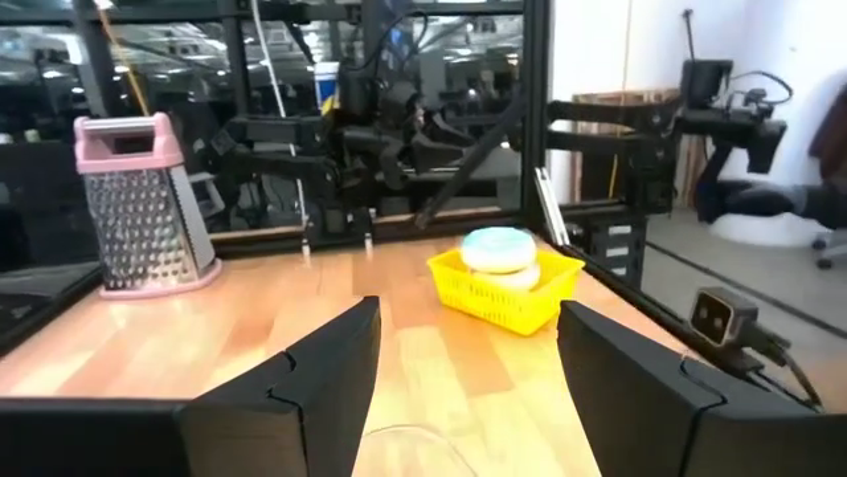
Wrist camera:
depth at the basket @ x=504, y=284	0.459 metres.
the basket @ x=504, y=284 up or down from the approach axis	Down.
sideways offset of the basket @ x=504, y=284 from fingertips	0.071 metres to the right.
